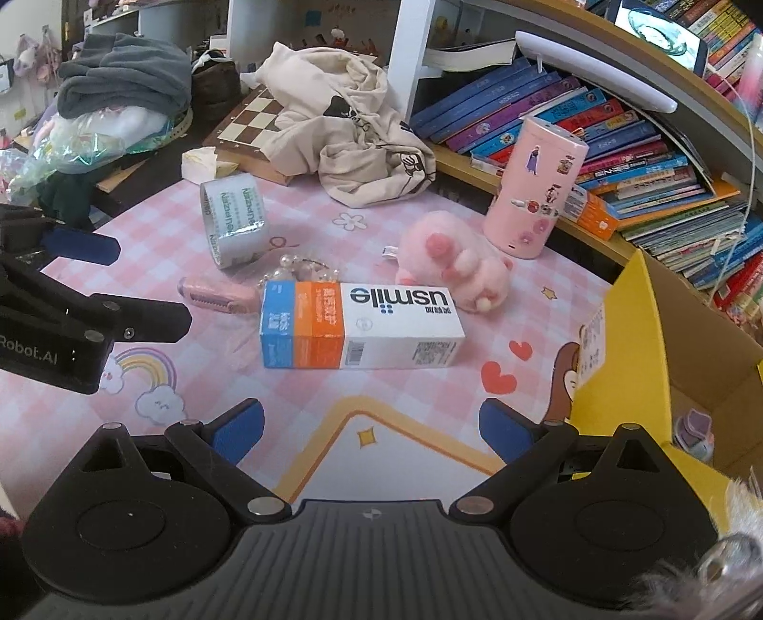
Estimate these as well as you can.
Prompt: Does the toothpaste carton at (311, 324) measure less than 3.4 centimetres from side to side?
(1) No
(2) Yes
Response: 1

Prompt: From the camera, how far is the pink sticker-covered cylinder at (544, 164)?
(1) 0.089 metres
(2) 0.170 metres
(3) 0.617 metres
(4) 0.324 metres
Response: 4

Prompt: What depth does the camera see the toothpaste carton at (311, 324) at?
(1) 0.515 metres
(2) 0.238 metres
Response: 2

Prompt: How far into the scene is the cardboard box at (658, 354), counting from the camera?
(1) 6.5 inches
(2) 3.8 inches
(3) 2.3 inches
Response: 1

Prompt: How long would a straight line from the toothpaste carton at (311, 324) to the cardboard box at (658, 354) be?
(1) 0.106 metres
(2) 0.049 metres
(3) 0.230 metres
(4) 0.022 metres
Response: 3

